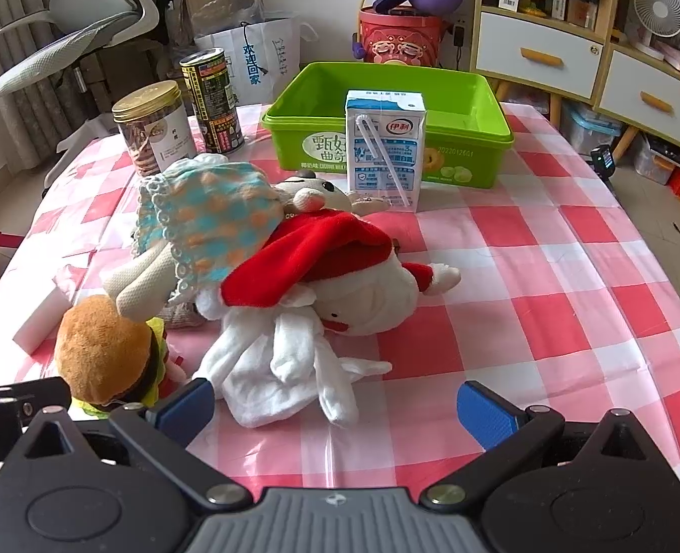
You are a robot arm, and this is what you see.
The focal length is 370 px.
[INFO] estimated depth of the milk carton at (x=385, y=147): 29 centimeters
[INFO] estimated depth of the spot at (x=310, y=208): 19 centimeters
[INFO] estimated depth of the spot at (x=412, y=425): 21 centimeters
[INFO] estimated depth of the spot at (x=452, y=272): 23 centimeters
[INFO] estimated depth of the spot at (x=276, y=73): 110 centimeters
[INFO] estimated depth of the spot at (x=78, y=80): 92 centimeters
[INFO] the spot at (x=135, y=192) observed depth: 40 centimeters
